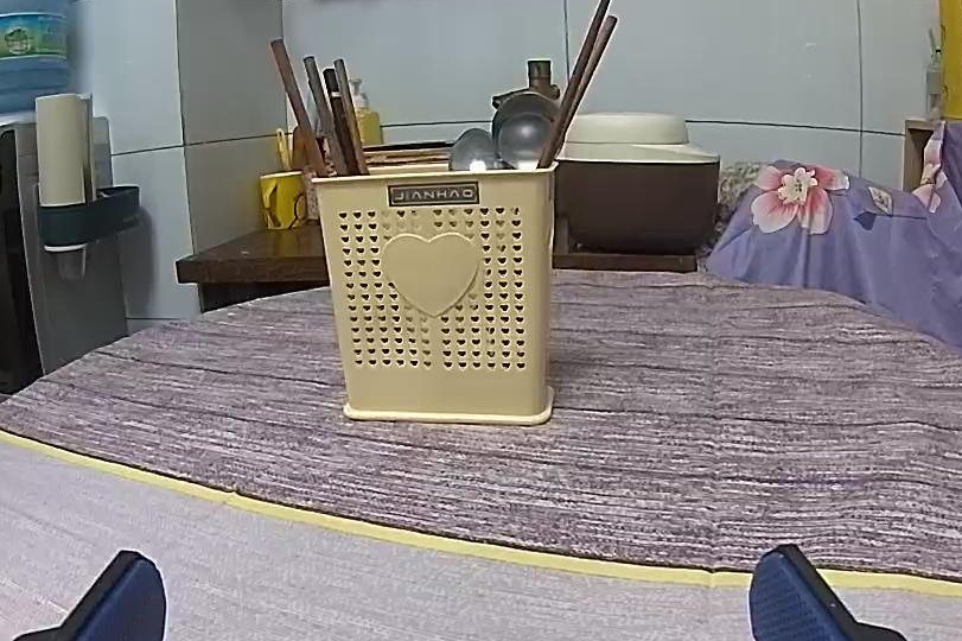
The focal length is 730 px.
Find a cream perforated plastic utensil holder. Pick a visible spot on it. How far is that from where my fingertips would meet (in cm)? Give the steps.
Where the fingertips would meet: pixel (463, 546), depth ≈ 12.9 cm
Cream perforated plastic utensil holder: pixel (439, 262), depth ≈ 42.4 cm
Ahead = object depth - fingertip depth = 42.4 - 12.9 = 29.5 cm
Right of the fingertips ≈ -1.2 cm
Down from the fingertips ≈ -8.4 cm
Distance = √(ahead² + right² + down²) = √(29.5² + (-1.2)² + (-8.4)²) = 30.7 cm
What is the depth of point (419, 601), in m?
0.284
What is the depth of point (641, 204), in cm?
92.2
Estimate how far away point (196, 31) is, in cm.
111.5
